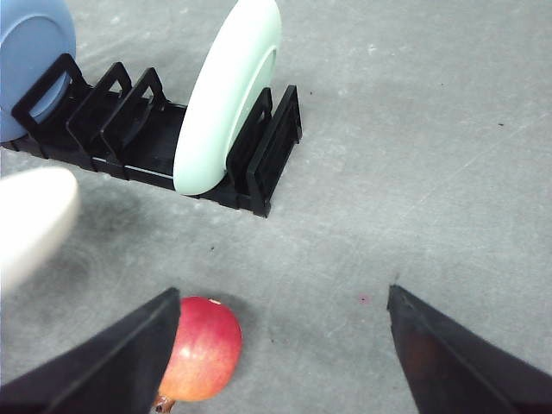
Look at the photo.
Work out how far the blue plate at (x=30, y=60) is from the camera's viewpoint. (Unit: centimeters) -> The blue plate at (x=30, y=60) sits about 41.6cm away.
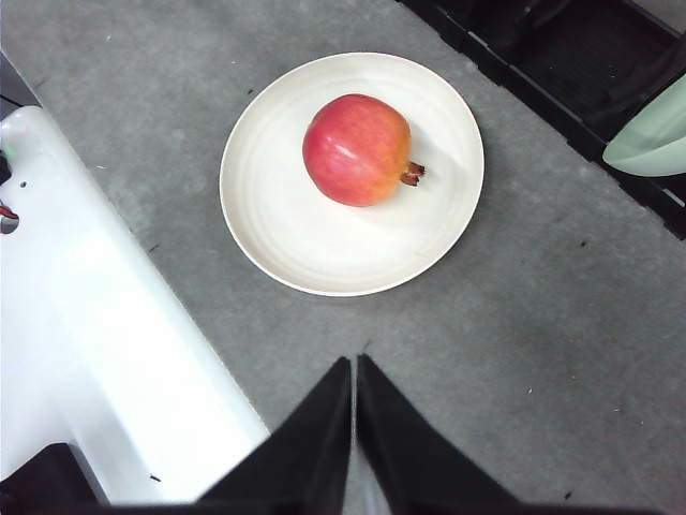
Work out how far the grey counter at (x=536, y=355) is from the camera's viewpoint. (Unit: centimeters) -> The grey counter at (x=536, y=355) sits about 33.3cm away.
